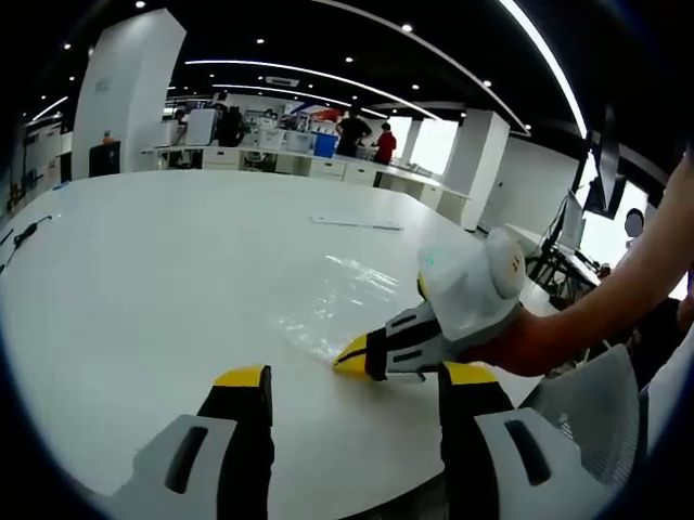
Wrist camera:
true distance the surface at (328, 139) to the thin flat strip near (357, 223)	2.18m
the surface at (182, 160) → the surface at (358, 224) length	4.75m
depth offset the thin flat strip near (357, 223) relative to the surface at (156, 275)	0.40m
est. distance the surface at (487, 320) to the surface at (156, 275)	0.42m
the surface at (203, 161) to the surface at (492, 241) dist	2.52m
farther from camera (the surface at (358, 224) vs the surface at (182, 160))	the surface at (182, 160)
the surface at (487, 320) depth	0.13m
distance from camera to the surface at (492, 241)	0.13m
